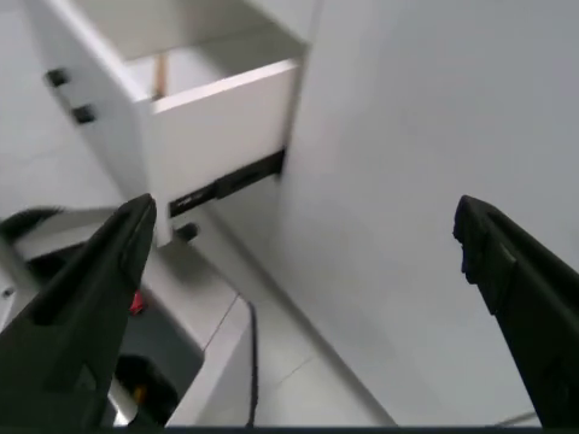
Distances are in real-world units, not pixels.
* **point-to-point distance the spot at pixel [259, 270]–the spot at pixel [337, 158]:** 13.9 in
* **distance from camera to the spot at pixel [337, 158]:** 18.4 in
* **the spot at pixel [421, 200] or the spot at pixel [259, 270] in front:** the spot at pixel [421, 200]
* **camera-to-spot at pixel [211, 139] distance:** 16.4 in
* **which farther the spot at pixel [491, 380] or the spot at pixel [396, 100]:** the spot at pixel [491, 380]
* **3D distance between the spot at pixel [421, 200] and the spot at pixel [396, 100]:** 4.1 in
* **range to the spot at pixel [300, 207]:** 23.0 in
